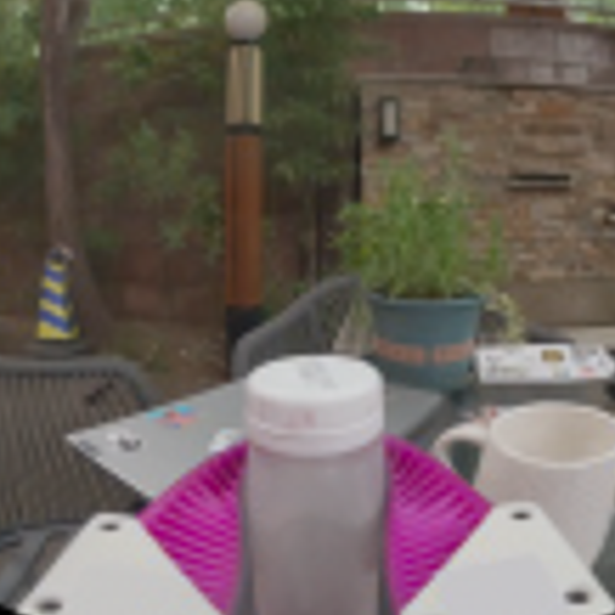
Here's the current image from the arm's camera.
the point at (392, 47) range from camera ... 298 cm
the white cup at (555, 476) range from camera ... 22 cm
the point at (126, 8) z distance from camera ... 268 cm
